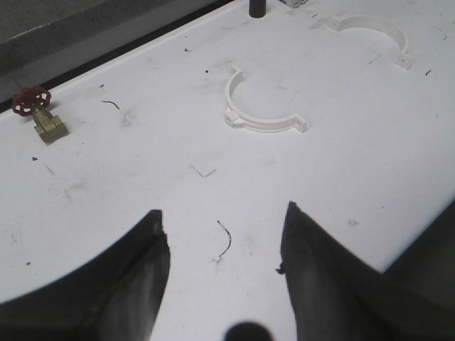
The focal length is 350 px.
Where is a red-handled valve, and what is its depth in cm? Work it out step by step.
Pixel: (37, 95)
Edges: (13, 109), (47, 91)
Apparent size = √((47 - 13)² + (109 - 91)²) = 38 px
Physical size ≈ 4.9 cm
Distance = focal length · physical size / apparent size = 350 · 4.9 / 38 = 45.1 cm
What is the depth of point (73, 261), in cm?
37.1
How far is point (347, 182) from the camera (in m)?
0.415
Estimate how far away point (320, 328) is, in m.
0.087
